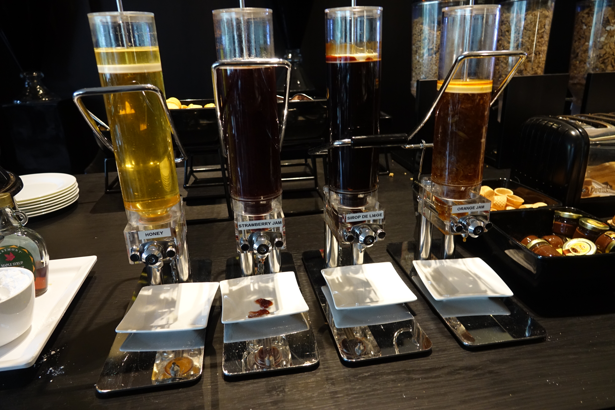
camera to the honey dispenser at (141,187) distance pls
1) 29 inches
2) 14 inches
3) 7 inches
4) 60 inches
1) 29 inches
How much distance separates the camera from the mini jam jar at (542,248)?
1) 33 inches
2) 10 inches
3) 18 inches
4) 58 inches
1) 33 inches
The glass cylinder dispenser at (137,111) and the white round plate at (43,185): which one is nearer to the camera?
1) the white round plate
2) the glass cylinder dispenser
2) the glass cylinder dispenser
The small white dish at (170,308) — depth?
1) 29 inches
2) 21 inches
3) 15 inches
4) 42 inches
1) 29 inches
